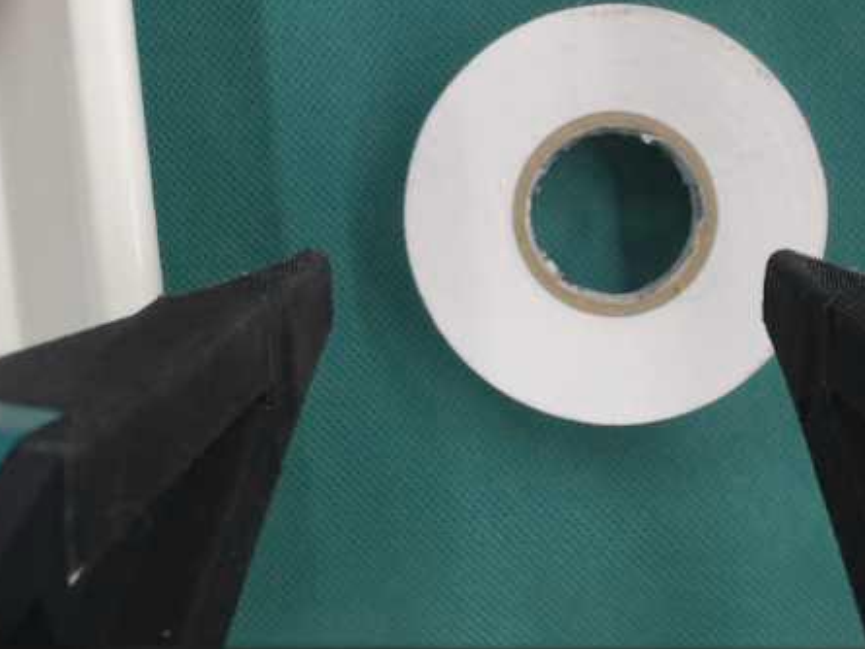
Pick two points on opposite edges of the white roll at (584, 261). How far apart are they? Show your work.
Actual span ≈ 7.6 cm
Edge pixels: (513, 399), (707, 26)
Apparent span = sqrt((707 - 513)^2 + (399 - 26)^2) = 420 px
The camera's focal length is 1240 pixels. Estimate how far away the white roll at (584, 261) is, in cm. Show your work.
Distance from the camera = focal length * actual span / apparent span = 1240 * 7.6 / 420 = 22.4 cm
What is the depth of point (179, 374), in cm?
11.4
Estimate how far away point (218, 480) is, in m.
0.14
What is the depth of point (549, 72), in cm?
22.3
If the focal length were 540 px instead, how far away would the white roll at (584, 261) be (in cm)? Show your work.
Distance from the camera = focal length * actual span / apparent span = 540 * 7.6 / 420 = 9.8 cm
